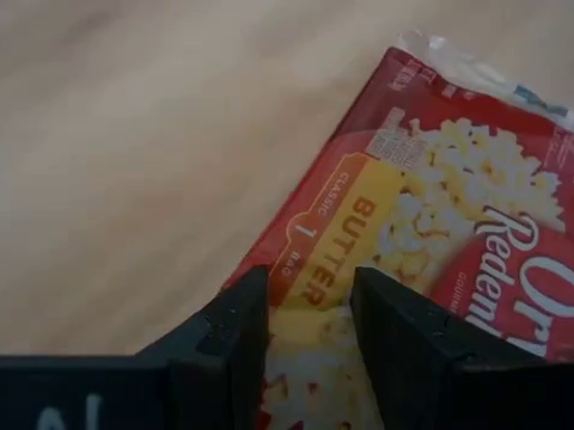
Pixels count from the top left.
**What distance separates the printed yellow label at pixel (307, 281) from the camera? Report lengths in centimetres. Just the number.**
9.9

**depth of the point at (102, 302)
Report lengths in centimetres. Just the number.**
10.4

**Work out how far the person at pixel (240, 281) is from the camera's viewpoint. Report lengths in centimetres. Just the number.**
Not in frame

**Give the depth of the point at (224, 198) relative to the camera. Report lengths in centimetres. Just the number.**
11.7

